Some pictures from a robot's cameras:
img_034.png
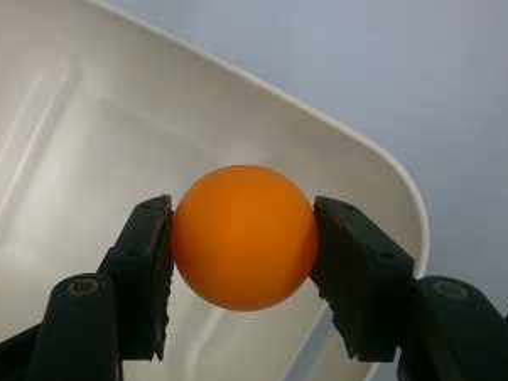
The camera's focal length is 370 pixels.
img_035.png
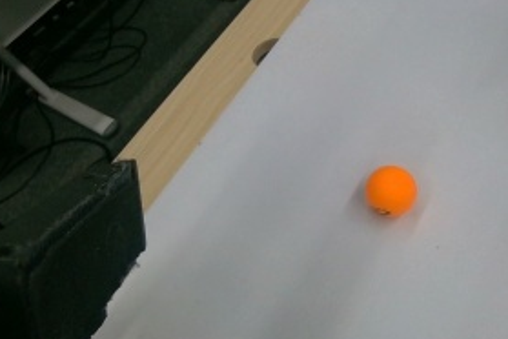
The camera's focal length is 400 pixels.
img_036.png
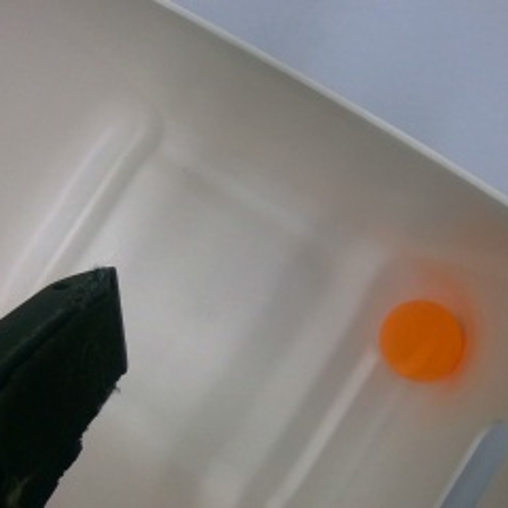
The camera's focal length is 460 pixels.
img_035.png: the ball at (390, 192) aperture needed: 41mm
